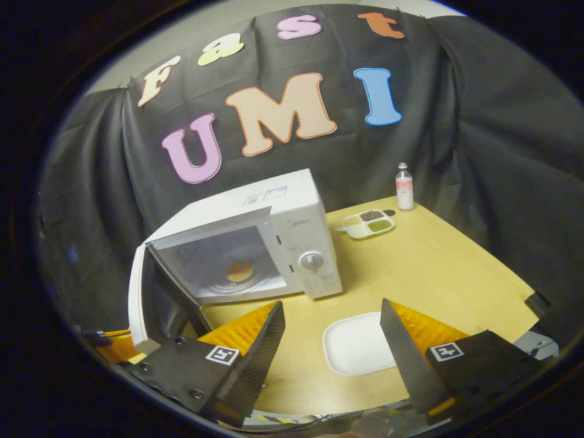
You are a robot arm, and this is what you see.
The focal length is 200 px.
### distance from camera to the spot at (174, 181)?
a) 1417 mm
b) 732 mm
b)

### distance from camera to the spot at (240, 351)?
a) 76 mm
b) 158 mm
a)

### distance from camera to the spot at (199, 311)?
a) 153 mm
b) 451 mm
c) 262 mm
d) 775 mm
b)

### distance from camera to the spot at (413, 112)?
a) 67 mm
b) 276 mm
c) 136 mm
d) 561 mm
d)

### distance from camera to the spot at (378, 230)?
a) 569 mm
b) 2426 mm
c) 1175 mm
a)

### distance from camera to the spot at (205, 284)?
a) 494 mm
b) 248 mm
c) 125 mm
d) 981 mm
a)

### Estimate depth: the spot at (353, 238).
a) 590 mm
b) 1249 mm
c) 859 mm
a)

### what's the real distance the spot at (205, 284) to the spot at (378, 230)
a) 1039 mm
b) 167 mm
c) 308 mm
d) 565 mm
d)

